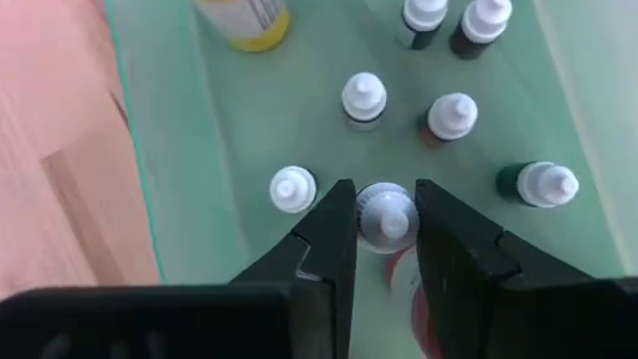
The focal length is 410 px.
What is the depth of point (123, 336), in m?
0.037
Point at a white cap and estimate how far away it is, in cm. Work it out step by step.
Position in the image: (294, 189)
Edges: (269, 190), (315, 190)
Apparent size = 315 - 269 = 46 px
Real size ≈ 1.8 cm
Distance = focal length * real size / apparent size = 410 * 1.8 / 46 = 16.0 cm
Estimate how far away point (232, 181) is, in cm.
19.1
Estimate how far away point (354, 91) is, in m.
0.157
